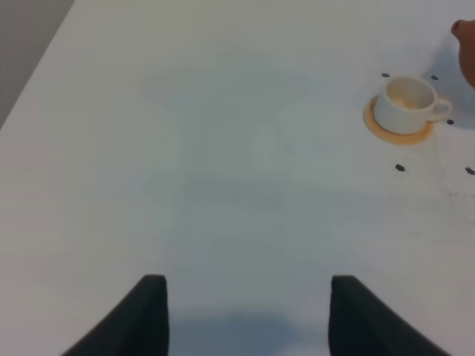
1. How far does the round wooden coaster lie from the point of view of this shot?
17.6 inches.
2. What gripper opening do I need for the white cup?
2.1 inches.
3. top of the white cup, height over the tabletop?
1.4 inches.
